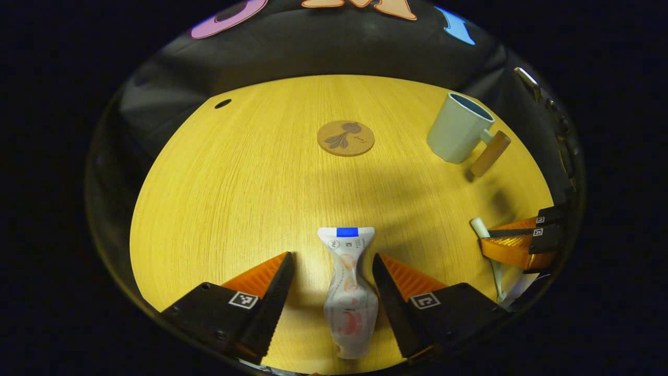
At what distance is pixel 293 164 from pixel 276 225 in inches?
3.49

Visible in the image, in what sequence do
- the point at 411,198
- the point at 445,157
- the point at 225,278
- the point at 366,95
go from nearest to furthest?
the point at 225,278
the point at 411,198
the point at 445,157
the point at 366,95

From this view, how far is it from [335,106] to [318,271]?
0.306m

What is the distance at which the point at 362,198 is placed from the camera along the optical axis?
0.181m

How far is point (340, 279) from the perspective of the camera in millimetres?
118

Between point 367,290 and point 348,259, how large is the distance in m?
0.036

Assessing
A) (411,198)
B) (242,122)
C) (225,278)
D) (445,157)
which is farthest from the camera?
(242,122)

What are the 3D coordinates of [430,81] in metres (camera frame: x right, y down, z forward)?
(0.359, -0.462, 0.410)

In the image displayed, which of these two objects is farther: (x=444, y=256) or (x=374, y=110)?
(x=374, y=110)

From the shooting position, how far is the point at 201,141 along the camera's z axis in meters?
0.234

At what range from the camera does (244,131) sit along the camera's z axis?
244mm

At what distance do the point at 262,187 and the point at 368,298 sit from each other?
172 mm

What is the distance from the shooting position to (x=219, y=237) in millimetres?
147

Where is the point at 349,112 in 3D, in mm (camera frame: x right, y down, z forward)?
(28, -165, 274)

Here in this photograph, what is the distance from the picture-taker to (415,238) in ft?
0.511

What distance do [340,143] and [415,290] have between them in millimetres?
208

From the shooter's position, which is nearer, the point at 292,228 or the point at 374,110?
the point at 292,228

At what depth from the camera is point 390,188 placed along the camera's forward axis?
0.189m

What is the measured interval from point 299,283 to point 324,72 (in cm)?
59.0

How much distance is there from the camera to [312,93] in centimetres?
31.8

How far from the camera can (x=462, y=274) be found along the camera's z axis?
0.127 meters

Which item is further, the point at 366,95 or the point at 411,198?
the point at 366,95

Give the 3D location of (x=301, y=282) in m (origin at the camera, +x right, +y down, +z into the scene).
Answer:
(-0.030, 0.097, 0.132)
